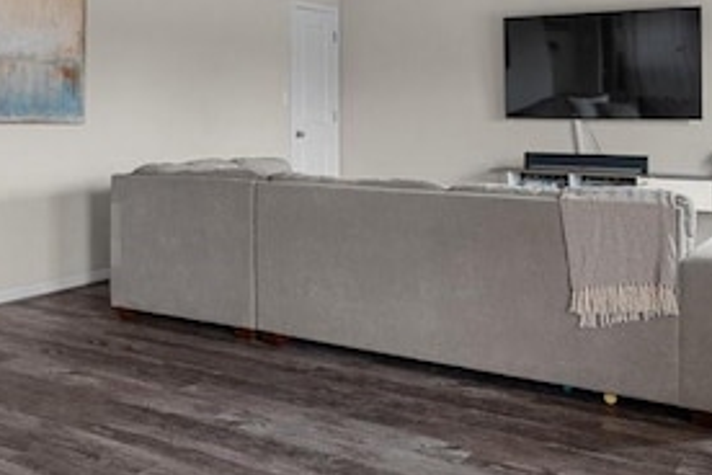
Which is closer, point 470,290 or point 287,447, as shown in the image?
point 287,447

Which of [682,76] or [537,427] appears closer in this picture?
[537,427]

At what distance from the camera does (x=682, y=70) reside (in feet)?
23.1

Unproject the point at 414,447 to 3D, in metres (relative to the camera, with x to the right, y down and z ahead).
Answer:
(0.17, 0.69, 3.26)

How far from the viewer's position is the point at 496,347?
12.9 feet

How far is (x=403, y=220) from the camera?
400cm

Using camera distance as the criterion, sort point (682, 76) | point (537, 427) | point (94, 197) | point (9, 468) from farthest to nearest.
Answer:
point (682, 76) > point (94, 197) > point (537, 427) > point (9, 468)

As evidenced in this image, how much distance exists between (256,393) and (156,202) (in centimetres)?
135

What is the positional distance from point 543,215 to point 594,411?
2.45ft

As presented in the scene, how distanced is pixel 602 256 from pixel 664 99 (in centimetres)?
389

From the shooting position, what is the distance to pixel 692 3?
23.1ft

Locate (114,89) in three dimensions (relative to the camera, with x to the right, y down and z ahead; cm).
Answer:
(-158, -97, 584)

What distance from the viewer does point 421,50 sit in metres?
8.08

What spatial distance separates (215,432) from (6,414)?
30.9 inches

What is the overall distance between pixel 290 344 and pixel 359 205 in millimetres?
859

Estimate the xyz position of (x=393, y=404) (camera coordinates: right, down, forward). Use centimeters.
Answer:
(12, 63, 372)

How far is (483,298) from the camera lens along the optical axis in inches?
154

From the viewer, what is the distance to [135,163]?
20.1 ft

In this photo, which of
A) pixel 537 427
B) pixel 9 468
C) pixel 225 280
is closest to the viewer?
pixel 9 468

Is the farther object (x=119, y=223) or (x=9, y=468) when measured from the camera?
(x=119, y=223)

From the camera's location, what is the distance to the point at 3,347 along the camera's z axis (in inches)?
167

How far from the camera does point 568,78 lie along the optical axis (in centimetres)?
742

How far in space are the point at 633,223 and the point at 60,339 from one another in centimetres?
263
